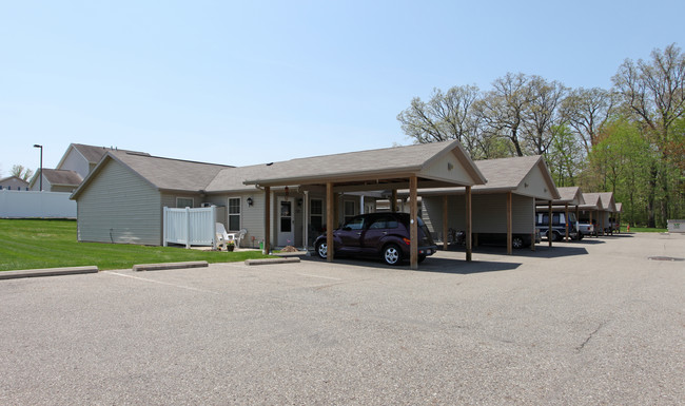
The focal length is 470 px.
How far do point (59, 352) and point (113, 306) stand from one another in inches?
95.2

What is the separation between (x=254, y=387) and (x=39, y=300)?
5.50 m

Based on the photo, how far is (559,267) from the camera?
45.9ft

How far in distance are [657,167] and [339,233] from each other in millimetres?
51668

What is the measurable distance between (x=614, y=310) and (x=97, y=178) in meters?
23.2

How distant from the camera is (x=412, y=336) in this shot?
557cm

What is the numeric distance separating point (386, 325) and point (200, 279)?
5342 millimetres

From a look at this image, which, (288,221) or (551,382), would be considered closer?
(551,382)

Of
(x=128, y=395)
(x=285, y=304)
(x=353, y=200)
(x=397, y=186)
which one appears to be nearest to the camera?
(x=128, y=395)

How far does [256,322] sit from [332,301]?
1876 millimetres

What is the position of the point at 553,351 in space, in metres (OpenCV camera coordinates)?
(2.28, 1.60, 5.06)

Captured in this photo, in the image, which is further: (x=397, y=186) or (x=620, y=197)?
(x=620, y=197)

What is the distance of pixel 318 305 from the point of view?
7.45 m

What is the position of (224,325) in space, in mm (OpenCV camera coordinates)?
(-1511, 1572, 6027)

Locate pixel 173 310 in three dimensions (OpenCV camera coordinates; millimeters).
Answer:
(-2489, 1582, 6898)

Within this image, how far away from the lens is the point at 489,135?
51438 millimetres

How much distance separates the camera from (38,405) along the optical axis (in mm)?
3484

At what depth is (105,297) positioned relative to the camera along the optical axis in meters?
7.80

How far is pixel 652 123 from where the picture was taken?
177ft

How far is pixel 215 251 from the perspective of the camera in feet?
56.0

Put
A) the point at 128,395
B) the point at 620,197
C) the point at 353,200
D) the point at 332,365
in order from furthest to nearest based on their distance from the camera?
the point at 620,197 > the point at 353,200 > the point at 332,365 > the point at 128,395

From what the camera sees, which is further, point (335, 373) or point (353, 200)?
point (353, 200)

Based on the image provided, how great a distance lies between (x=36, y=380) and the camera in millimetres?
3994
